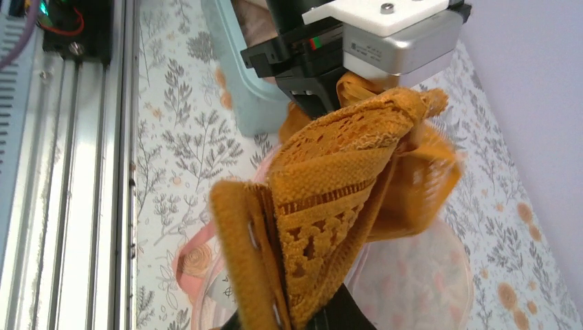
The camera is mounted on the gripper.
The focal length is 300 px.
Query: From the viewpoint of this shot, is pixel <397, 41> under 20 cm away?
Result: Yep
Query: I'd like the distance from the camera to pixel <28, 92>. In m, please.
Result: 0.337 m
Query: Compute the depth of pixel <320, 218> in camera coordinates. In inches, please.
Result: 2.7 in
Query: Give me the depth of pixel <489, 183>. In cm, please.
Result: 56.3 cm
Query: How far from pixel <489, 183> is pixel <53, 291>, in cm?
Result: 67.8 cm
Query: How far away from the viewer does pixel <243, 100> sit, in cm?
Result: 35.9 cm
